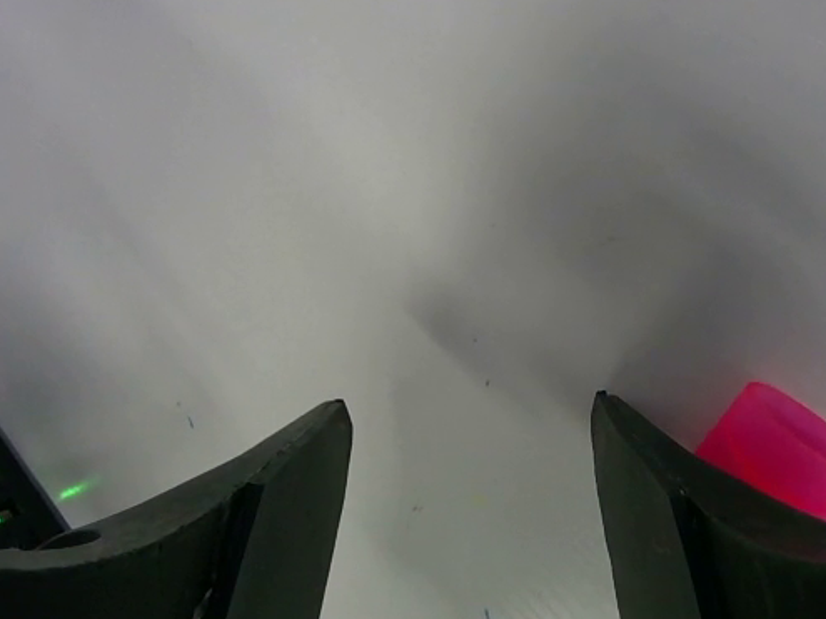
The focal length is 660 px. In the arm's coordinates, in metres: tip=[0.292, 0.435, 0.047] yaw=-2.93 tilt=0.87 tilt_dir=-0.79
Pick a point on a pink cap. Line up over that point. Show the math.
Pink cap: at (786, 447)
Where the gripper would land: (509, 394)
Error right in the picture ≈ 0.065 m
Error up in the picture ≈ 0.000 m
Picture right, in the arm's axes = (cos(yaw), sin(yaw)) = (cos(-2.93), sin(-2.93)) = (-0.978, -0.210)
Picture up, in the arm's axes = (-sin(yaw), cos(yaw)) = (0.210, -0.978)
Move = error right × picture right + error up × picture up = 0.065 × (-0.978, -0.210) + 0.000 × (0.210, -0.978) = (-0.064, -0.014) m
Target = tip + move = (0.292, 0.435) + (-0.064, -0.014) = (0.228, 0.421) m
Distance to move = √((-0.064)² + (-0.014)²) = 0.066 m
Lined up before moving (within 0.02 m)? 0.066 ≥ 0.02, so no
